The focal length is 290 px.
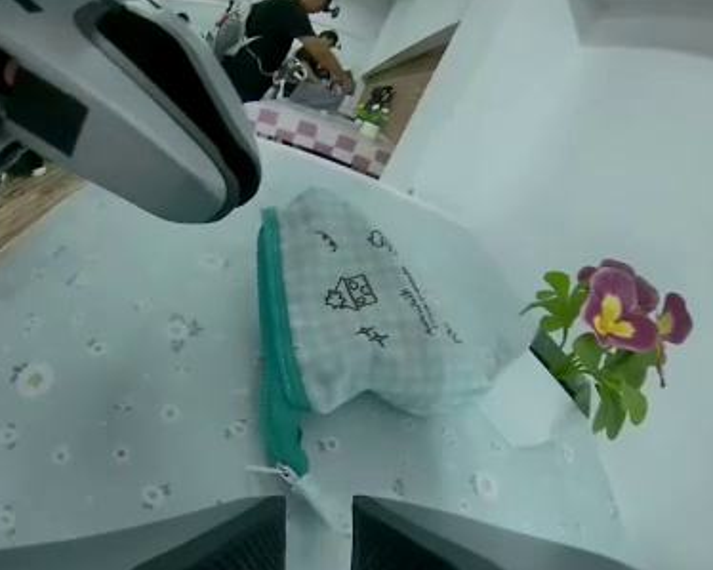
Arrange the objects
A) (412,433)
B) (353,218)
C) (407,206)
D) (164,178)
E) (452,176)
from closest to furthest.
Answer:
(164,178) → (412,433) → (353,218) → (407,206) → (452,176)

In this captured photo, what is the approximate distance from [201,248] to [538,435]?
0.305m

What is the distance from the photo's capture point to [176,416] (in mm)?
114

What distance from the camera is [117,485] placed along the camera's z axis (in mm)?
77

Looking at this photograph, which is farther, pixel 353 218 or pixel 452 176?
pixel 452 176

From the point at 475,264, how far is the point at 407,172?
45.4 centimetres

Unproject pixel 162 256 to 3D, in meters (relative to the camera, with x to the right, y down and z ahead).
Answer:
(-0.149, -0.029, 0.198)

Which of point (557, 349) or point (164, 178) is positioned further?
point (557, 349)

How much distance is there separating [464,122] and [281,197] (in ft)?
1.853

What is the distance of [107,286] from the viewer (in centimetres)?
15.4

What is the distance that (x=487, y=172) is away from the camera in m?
0.744

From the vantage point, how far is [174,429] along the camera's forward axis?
10.9 centimetres

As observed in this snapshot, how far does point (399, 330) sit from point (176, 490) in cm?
13.9

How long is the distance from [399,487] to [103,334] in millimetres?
195

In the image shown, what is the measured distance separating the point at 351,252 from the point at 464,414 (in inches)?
5.86

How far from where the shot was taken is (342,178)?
1.873 ft

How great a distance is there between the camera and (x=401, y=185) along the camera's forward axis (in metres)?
0.872

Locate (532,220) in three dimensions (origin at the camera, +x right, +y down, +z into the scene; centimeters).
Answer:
(37.4, -15.0, 58.9)

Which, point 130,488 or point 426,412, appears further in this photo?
point 426,412

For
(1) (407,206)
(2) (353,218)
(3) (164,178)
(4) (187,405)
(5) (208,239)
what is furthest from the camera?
(1) (407,206)

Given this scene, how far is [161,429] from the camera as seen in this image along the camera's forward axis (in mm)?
105

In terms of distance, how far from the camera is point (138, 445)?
94mm

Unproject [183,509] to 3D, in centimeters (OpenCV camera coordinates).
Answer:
(-7.2, 9.2, 8.3)
